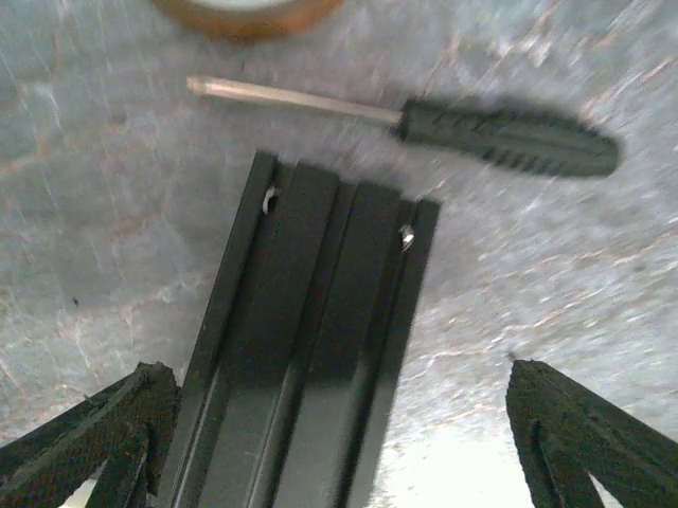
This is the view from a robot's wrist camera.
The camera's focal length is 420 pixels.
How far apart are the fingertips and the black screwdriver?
11.1 cm
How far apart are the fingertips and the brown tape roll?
12.8 cm
